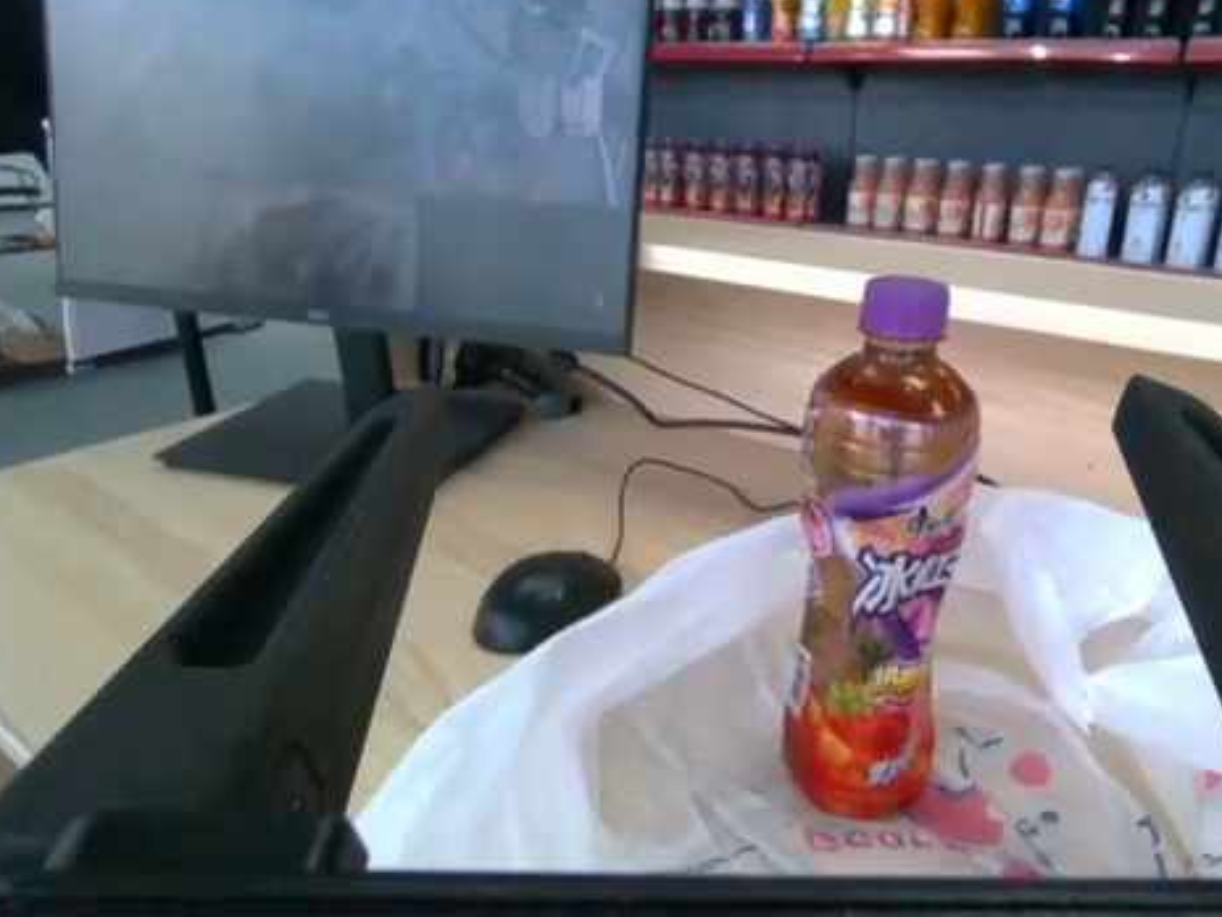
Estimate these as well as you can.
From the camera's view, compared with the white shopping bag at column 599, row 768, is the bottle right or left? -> right
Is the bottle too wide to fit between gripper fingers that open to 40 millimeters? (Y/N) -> Y
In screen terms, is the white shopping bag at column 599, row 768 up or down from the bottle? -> down
